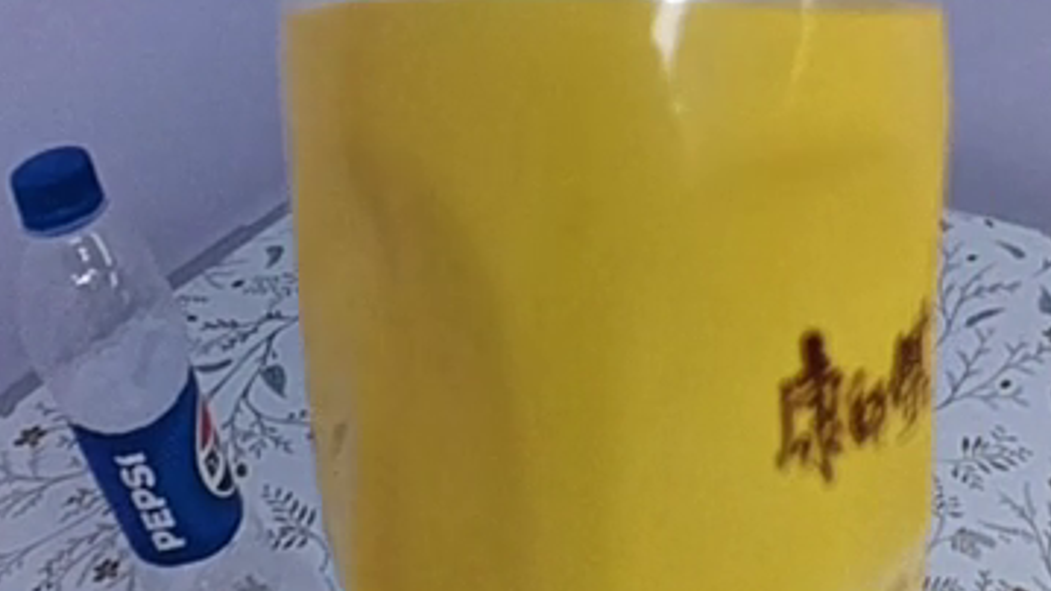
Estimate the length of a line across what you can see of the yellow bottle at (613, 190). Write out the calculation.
Physical span ≈ 3.4 cm
Endpoints: (294, 190), (941, 190)
Span in the image = 941 − 294 = 647 px
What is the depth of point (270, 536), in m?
0.447
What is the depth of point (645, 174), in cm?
4.3
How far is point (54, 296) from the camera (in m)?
0.296
